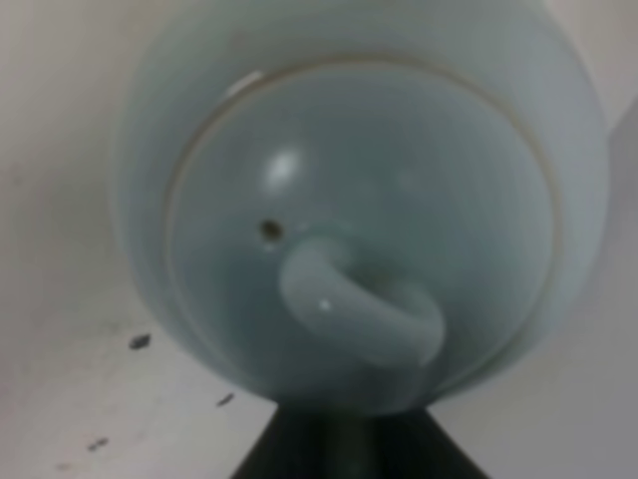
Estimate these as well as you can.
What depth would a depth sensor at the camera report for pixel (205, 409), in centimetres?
About 33.4 cm.
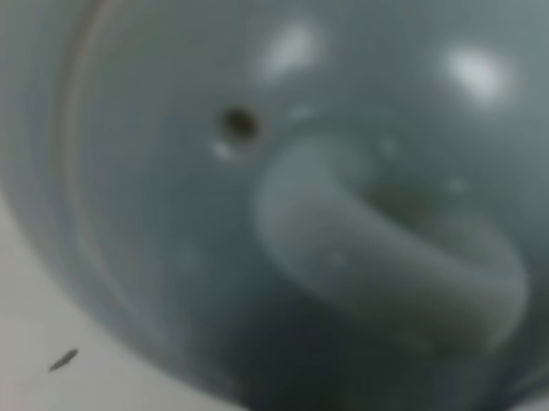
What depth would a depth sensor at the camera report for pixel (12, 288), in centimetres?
About 29.1 cm.
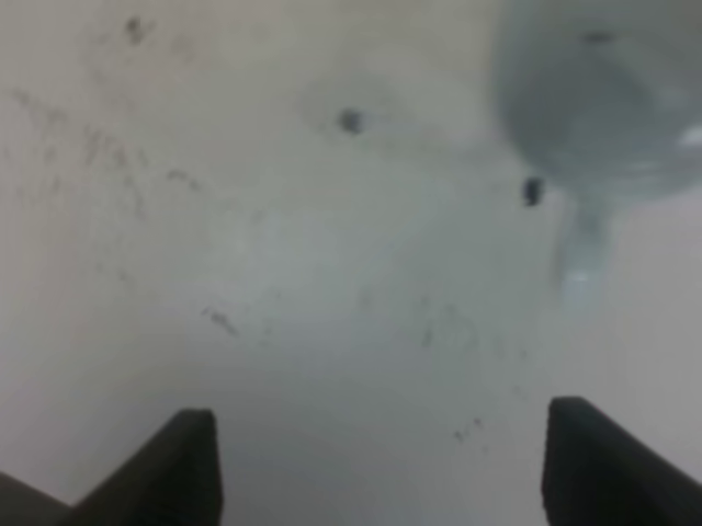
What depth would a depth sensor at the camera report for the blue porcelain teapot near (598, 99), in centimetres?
About 22.2 cm.
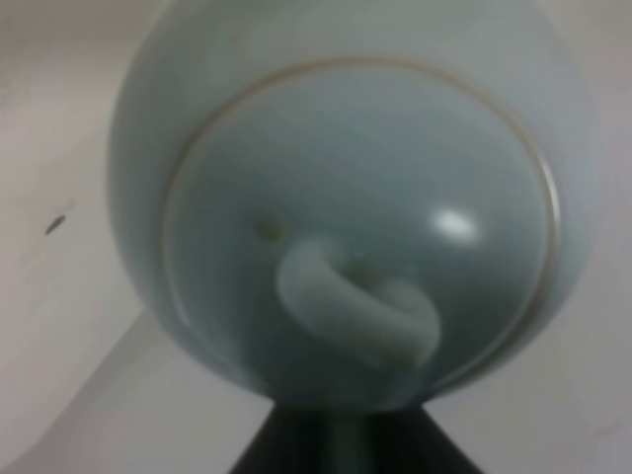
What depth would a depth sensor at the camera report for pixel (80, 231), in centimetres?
About 31.3 cm.
